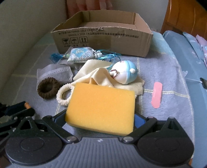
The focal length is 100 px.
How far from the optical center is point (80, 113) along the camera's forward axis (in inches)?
4.71

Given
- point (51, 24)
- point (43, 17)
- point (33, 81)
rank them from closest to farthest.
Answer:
point (33, 81)
point (43, 17)
point (51, 24)

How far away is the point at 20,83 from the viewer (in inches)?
8.11

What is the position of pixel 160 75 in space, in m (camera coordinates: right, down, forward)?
(0.150, -0.032, 0.202)

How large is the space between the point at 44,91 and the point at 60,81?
4.1 centimetres

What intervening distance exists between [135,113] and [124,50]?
166 mm

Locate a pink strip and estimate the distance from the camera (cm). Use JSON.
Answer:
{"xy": [157, 95], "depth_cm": 17.2}

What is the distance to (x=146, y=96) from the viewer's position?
0.580 feet

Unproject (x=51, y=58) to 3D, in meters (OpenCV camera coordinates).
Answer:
(-0.143, -0.088, 0.249)

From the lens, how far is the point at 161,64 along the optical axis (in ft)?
0.730

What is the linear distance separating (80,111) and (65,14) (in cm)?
75.5

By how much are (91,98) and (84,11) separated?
1.348 feet

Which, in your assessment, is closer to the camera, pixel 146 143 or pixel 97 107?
pixel 146 143

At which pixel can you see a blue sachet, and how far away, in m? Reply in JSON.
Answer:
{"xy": [81, 54], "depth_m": 0.189}

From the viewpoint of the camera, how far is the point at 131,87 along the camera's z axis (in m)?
0.175

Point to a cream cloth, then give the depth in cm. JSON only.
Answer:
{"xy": [95, 72], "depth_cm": 14.9}

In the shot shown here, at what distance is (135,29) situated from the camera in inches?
12.61

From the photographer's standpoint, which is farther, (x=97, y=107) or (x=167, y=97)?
(x=167, y=97)

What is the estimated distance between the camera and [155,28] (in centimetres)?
87.8

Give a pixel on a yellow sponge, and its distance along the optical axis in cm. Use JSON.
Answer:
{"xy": [101, 108], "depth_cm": 12.3}

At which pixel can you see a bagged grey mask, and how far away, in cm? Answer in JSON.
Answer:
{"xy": [54, 73], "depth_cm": 18.7}

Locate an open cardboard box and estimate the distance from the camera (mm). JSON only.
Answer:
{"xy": [103, 38], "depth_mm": 204}

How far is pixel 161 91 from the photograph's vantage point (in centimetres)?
17.7
